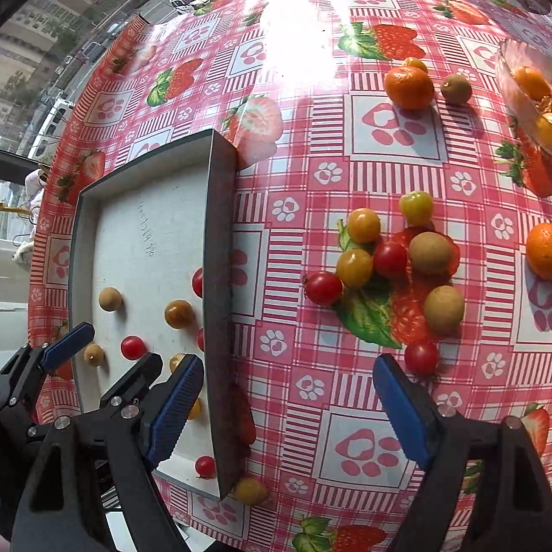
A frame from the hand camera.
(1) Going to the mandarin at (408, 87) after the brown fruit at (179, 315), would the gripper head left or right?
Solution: right
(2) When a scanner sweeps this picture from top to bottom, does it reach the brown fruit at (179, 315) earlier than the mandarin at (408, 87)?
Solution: no
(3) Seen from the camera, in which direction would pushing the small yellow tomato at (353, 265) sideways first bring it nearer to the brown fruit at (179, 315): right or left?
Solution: left
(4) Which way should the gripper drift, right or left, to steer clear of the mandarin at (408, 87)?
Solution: left
